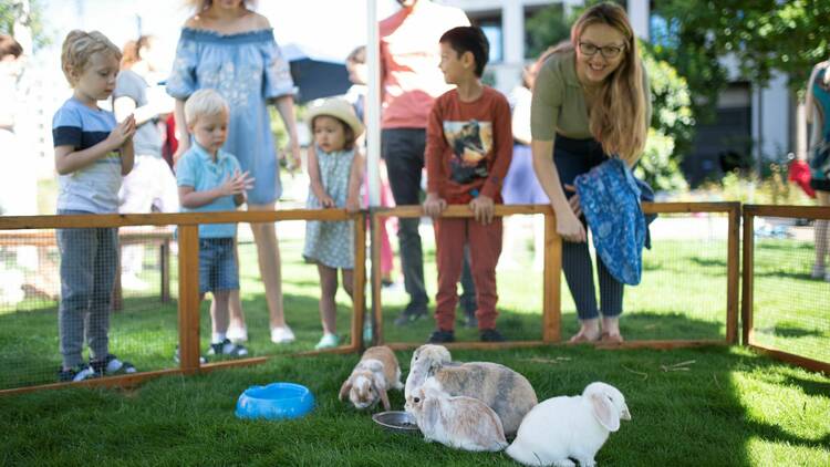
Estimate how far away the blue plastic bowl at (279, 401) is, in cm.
266.6
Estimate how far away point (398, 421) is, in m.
2.510
